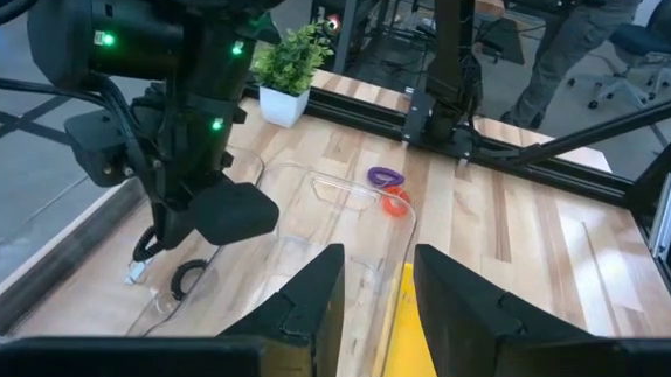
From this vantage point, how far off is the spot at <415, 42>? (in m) approx. 2.936 meters
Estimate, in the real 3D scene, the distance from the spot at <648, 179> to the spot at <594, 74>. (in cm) approx. 346.9 centimeters
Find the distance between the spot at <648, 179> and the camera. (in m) approx. 0.608 meters
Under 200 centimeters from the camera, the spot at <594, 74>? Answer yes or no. no
